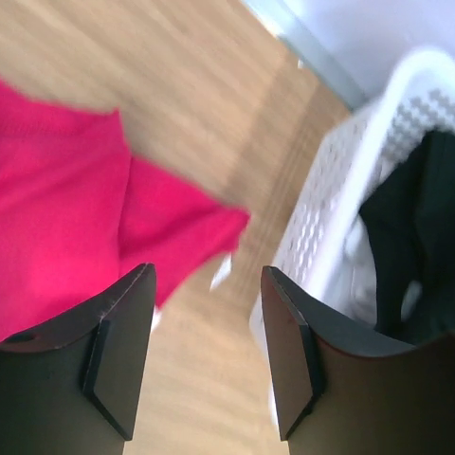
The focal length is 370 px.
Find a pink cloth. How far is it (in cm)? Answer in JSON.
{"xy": [35, 208], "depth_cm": 23.2}
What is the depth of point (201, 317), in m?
0.30
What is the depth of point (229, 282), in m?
0.31
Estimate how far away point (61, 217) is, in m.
0.24
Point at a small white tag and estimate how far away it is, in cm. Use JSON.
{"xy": [225, 269], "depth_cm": 30.6}
